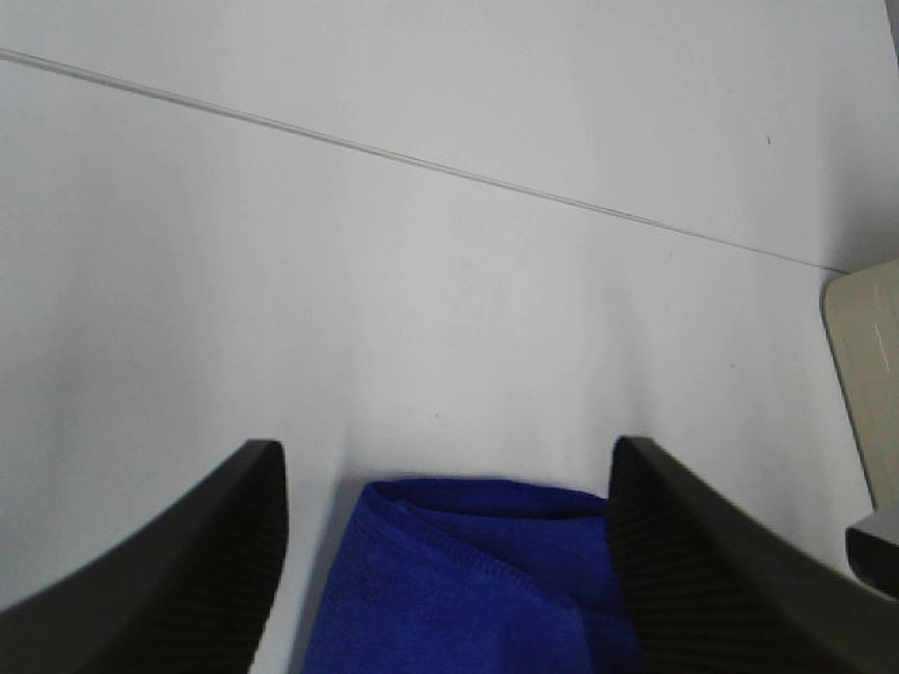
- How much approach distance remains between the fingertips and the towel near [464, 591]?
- Approx. 10.2 cm.
